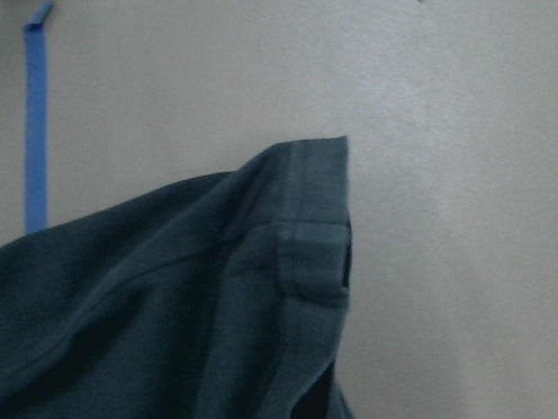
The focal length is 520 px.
[INFO] the sleeve hem seen at x=313, y=248 camera distance: 20 cm.
[INFO] the point at x=164, y=342 vs the point at x=36, y=16 nearer: The point at x=164, y=342.
[INFO] the point at x=420, y=179 / the sleeve hem seen at x=313, y=248 distance: 5 cm.
[INFO] lens-to-point at x=522, y=342 distance: 19 cm.
[INFO] the point at x=493, y=304 range from camera: 20 cm.
[INFO] the point at x=226, y=397 range from camera: 19 cm.
[INFO] the point at x=16, y=83 distance from lens: 23 cm.
[INFO] lens-to-point at x=420, y=179 distance: 21 cm.
